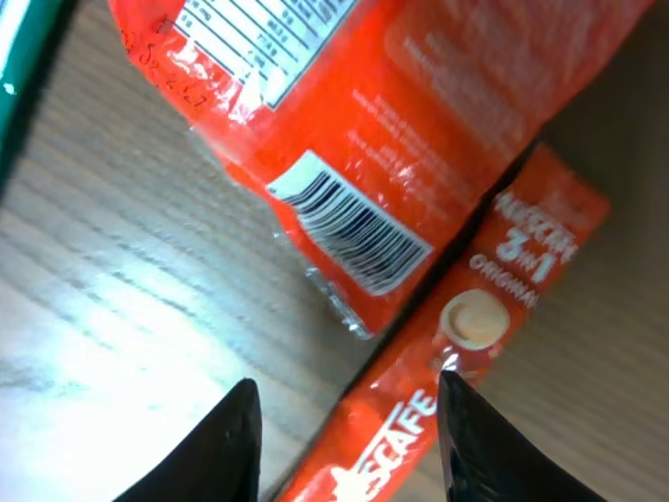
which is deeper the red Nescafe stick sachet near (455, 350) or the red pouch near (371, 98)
red Nescafe stick sachet
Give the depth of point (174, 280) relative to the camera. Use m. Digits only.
0.133
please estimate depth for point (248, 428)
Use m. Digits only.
0.086
